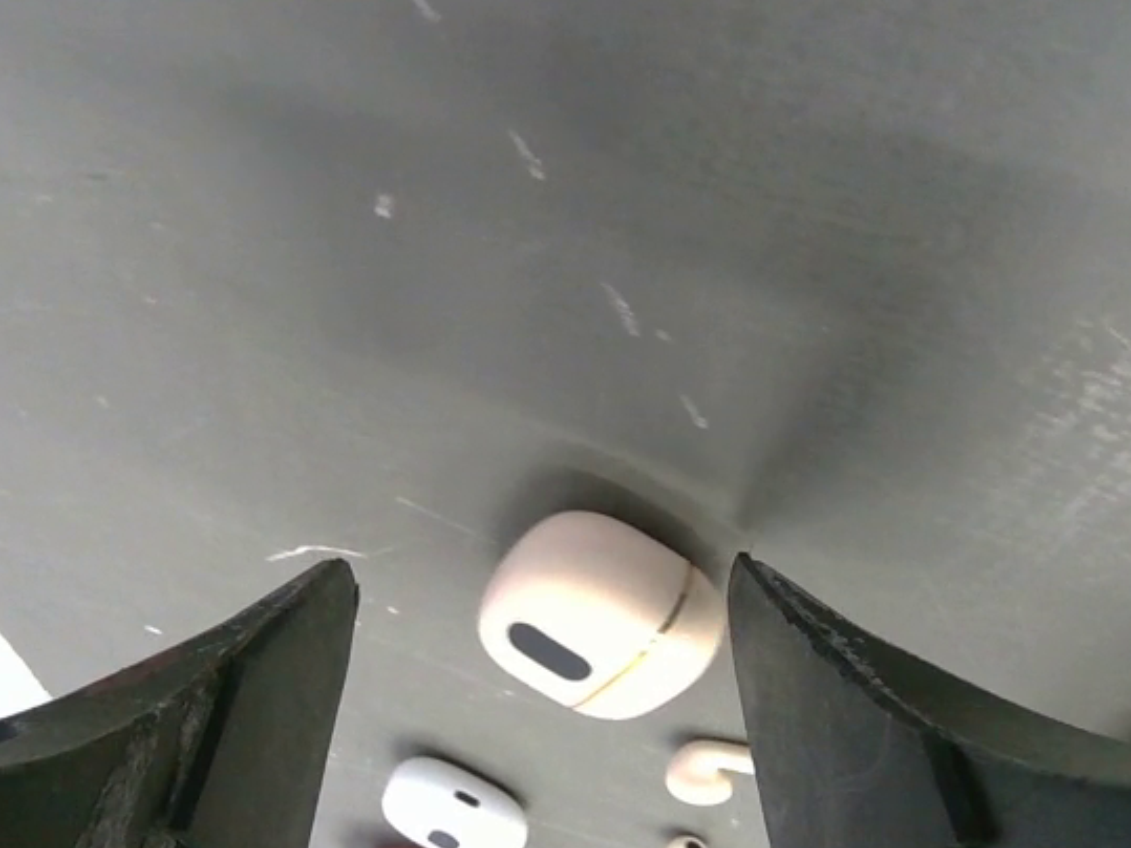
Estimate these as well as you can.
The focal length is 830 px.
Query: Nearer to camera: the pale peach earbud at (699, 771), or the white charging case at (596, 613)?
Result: the white charging case
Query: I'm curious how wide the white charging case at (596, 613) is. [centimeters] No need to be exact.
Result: 4 centimeters
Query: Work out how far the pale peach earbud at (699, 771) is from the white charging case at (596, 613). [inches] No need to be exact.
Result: 3 inches
